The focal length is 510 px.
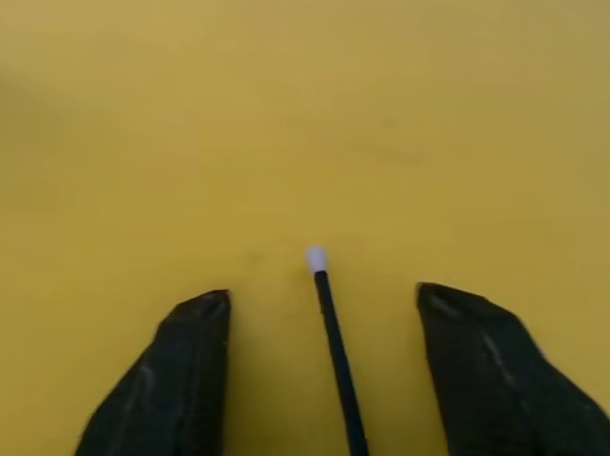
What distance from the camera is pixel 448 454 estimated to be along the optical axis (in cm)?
8.6

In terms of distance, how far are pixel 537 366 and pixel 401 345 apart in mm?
34

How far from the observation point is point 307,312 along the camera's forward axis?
0.337 feet

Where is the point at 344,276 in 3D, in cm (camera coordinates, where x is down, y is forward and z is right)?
(1.0, 10.9, 0.9)

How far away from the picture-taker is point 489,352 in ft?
0.233

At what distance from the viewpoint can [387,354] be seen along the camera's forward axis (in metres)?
0.099

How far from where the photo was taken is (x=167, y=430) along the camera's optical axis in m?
0.059

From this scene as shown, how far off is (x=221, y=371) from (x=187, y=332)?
0.011 metres

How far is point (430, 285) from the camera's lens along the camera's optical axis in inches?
4.09

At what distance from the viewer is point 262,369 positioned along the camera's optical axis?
3.70 inches

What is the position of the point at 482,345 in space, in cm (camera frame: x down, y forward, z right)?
(1.7, 7.2, 2.5)

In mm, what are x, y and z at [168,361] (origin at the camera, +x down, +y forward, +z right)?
(18, 68, -19)

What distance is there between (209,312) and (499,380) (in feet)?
0.146

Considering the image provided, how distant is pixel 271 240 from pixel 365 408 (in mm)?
42

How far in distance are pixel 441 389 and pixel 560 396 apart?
0.026 metres

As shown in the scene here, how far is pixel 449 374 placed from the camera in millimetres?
83

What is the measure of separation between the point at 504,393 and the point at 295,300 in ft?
0.157

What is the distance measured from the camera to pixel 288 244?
0.371ft
